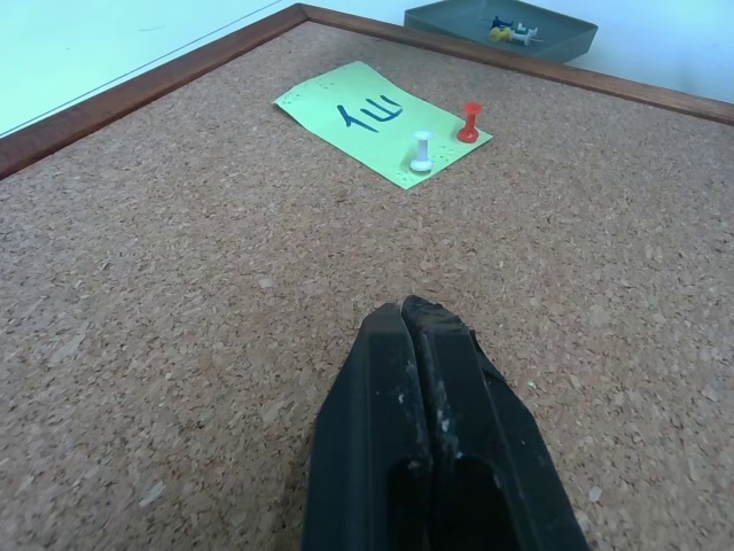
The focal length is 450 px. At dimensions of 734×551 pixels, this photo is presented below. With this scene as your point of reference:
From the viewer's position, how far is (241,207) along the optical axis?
0.14m

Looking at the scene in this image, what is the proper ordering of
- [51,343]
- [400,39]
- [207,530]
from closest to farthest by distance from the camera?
[207,530]
[51,343]
[400,39]

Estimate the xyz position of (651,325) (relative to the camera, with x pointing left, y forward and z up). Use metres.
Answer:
(-0.073, 0.113, -0.012)

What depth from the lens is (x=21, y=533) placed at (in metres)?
0.08

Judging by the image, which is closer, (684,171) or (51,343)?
(51,343)

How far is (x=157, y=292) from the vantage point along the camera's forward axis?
11.3 centimetres

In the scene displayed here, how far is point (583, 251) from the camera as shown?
131 mm

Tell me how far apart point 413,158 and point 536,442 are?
0.383ft

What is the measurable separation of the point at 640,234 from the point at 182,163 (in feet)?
0.49

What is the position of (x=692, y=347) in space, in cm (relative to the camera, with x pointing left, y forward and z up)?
(-8.0, 10.9, -1.7)

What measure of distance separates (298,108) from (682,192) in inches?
5.71

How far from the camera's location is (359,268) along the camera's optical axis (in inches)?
4.80

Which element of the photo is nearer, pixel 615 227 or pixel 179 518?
pixel 179 518

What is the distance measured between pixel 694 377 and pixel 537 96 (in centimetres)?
14.2

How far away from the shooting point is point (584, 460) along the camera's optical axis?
89mm

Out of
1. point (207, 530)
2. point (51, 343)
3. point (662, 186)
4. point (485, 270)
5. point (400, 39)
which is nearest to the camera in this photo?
point (207, 530)

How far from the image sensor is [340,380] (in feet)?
0.26

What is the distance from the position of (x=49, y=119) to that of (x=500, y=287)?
16.8 cm

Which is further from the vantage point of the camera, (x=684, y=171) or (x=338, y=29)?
(x=338, y=29)

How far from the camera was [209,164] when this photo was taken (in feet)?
0.50

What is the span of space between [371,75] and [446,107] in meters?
0.04

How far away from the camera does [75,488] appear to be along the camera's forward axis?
0.08 m

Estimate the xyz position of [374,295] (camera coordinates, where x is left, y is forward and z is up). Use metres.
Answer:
(-0.002, 0.116, -0.004)
